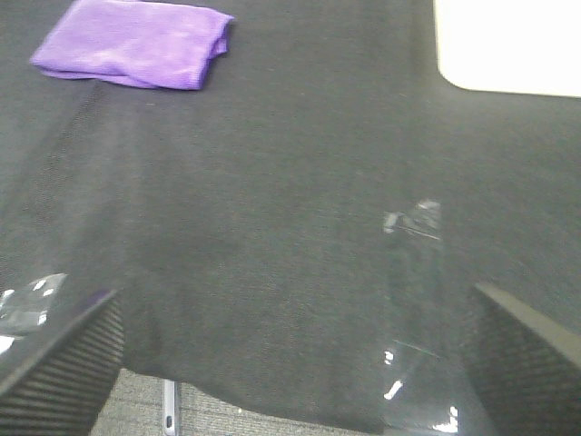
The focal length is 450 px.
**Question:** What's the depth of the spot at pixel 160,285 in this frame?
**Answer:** roughly 34.8 cm

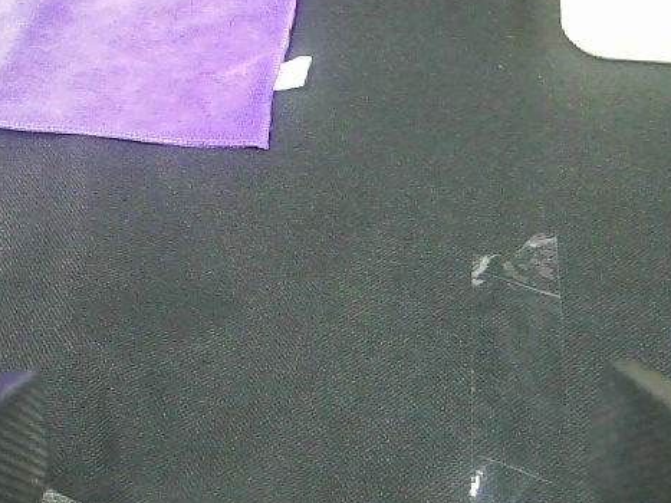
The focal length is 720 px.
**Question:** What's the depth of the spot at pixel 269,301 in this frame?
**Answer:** roughly 36.6 cm

